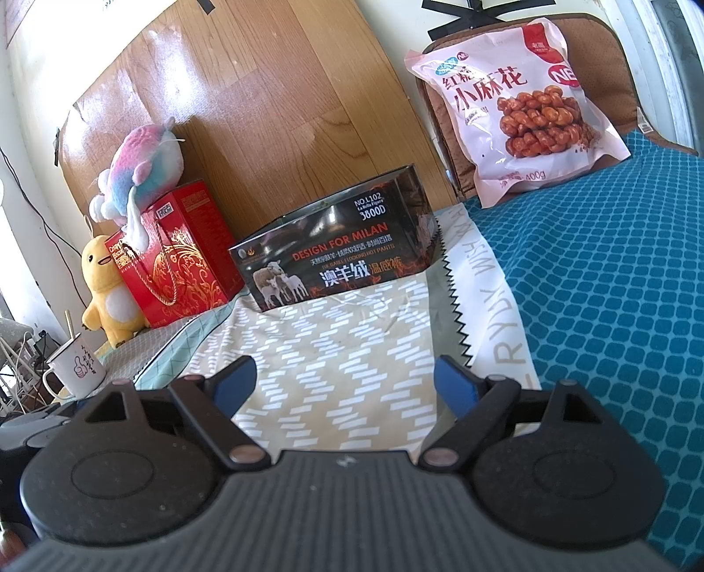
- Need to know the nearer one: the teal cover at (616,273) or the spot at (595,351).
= spot at (595,351)
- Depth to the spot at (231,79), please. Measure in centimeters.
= 42.6
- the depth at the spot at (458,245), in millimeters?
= 283
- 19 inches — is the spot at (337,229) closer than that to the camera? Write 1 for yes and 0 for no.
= 1
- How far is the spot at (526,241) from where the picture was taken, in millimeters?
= 217
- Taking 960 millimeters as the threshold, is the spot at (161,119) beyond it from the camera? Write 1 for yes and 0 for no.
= 0
